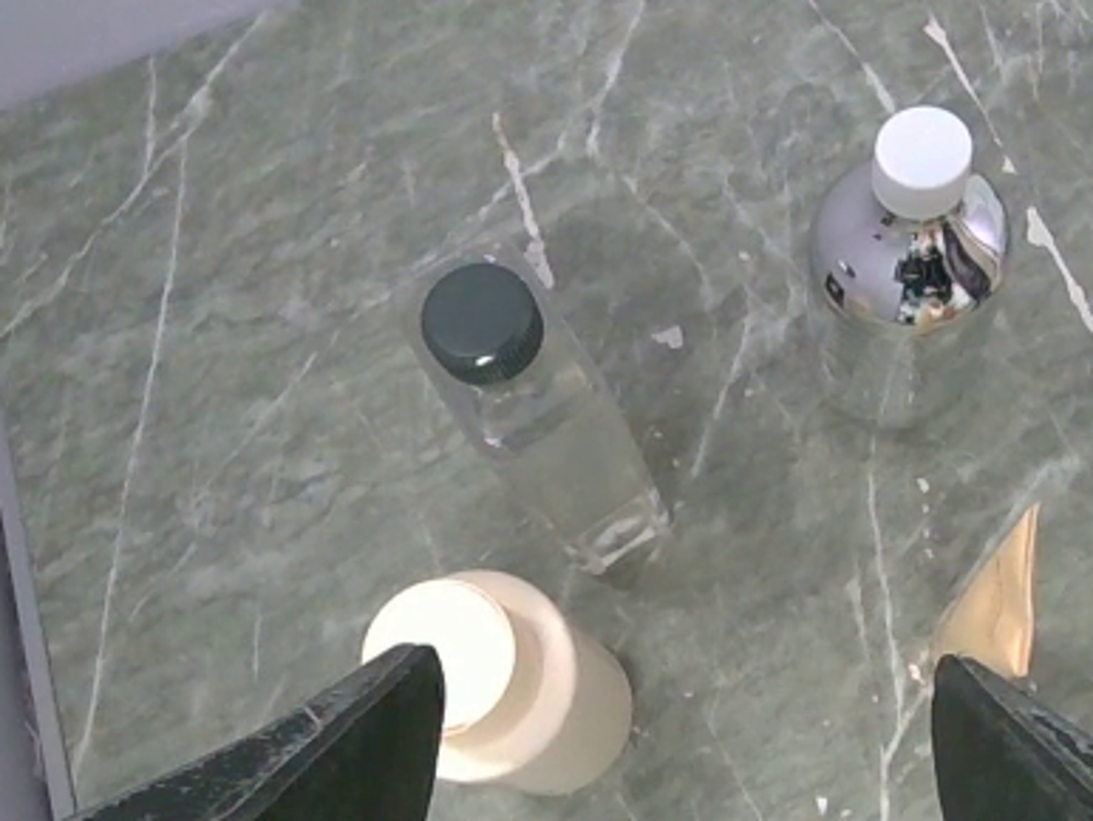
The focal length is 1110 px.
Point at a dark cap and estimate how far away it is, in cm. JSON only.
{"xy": [479, 315], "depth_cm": 33.0}
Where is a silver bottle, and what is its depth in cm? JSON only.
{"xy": [913, 230], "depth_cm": 37.1}
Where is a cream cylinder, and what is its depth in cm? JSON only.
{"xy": [536, 695], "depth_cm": 35.3}
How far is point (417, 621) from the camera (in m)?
0.33
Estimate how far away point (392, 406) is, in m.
0.53
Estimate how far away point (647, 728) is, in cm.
47.3
